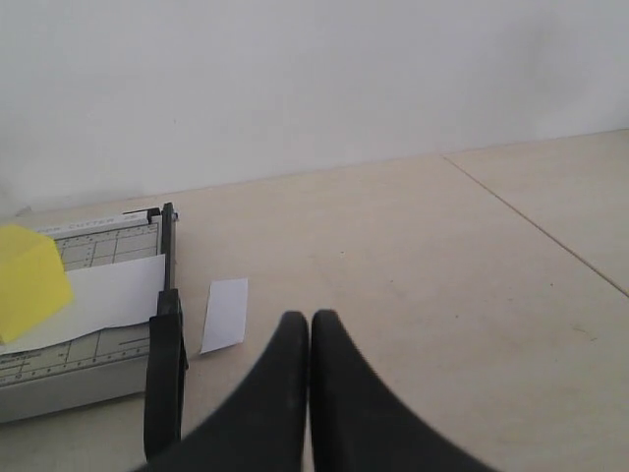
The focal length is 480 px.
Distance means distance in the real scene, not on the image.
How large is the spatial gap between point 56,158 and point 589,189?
2.225ft

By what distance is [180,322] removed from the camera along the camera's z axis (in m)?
0.35

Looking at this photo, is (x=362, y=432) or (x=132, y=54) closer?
(x=362, y=432)

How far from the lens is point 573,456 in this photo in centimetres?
30.6

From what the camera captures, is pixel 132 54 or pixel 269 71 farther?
pixel 269 71

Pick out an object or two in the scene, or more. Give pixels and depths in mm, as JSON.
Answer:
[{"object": "blade handle", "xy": [163, 379], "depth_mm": 298}]

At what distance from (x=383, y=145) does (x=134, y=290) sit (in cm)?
42.8

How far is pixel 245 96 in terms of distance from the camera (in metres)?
0.64

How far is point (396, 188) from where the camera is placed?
2.134 feet

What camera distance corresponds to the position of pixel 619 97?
0.76 metres

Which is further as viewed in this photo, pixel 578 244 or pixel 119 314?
pixel 578 244

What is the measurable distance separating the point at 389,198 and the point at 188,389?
35.5cm

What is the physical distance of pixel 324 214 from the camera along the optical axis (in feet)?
1.95

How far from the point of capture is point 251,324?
0.43 meters

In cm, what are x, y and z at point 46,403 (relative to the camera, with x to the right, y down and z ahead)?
(-18.6, 13.8, 34.7)

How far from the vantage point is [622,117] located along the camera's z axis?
78.1 centimetres

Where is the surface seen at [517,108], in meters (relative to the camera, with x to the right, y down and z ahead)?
(0.311, -0.150, 0.732)

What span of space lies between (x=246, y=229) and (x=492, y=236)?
0.28m
